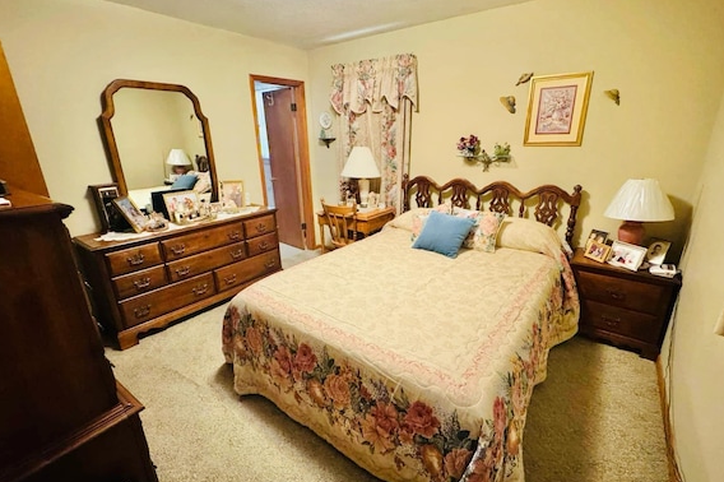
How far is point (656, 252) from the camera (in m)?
2.22
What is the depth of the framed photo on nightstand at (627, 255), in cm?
221.7
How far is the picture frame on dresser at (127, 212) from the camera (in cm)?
248.8
